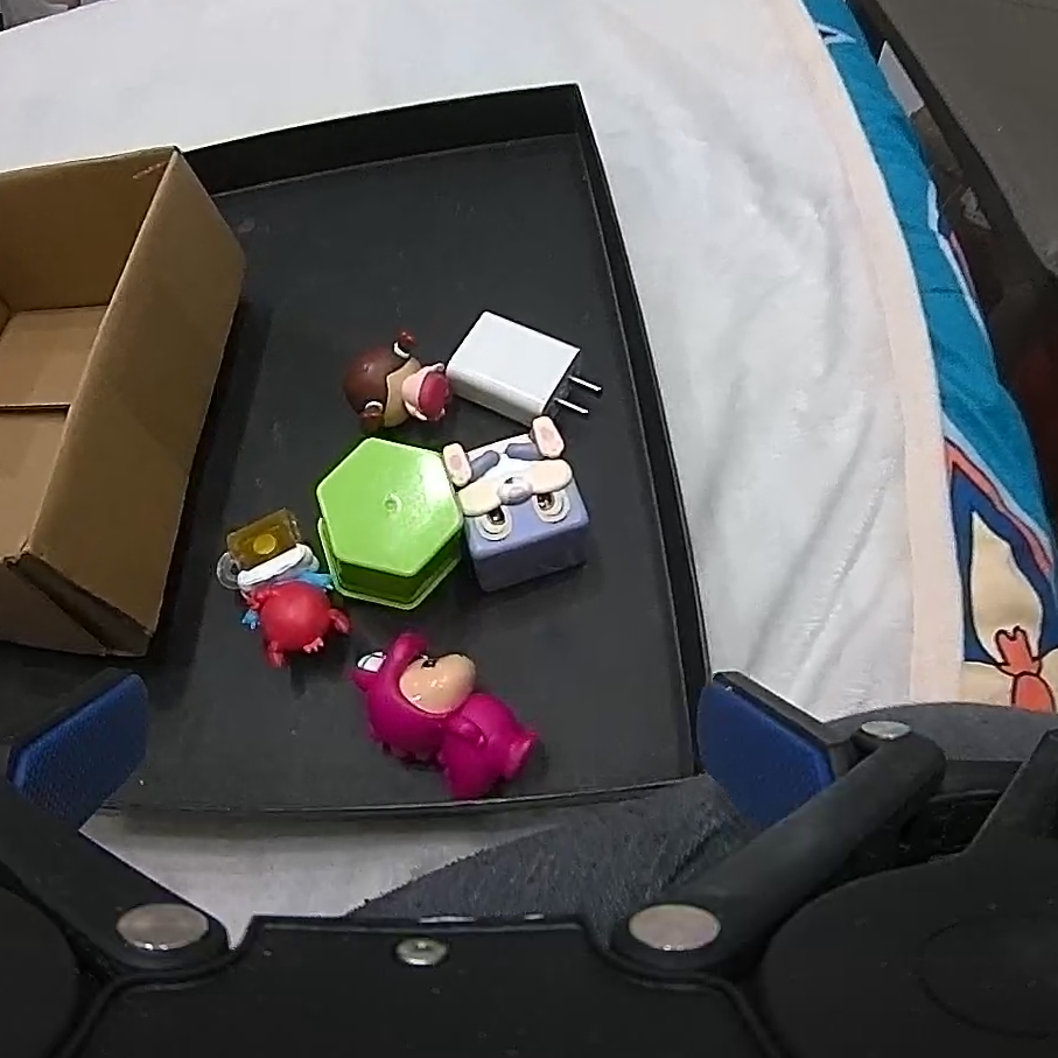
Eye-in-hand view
1. Teleop here, how wide is the lilac cube toy located at (x=522, y=505) so I can set the jaws?
about 4.2 centimetres
2. I'd like to know the distance between the lilac cube toy located at (x=522, y=505) and the black tray located at (x=431, y=216).
about 19.3 centimetres
3. please estimate depth for the lilac cube toy located at (x=522, y=505)
about 30.5 centimetres
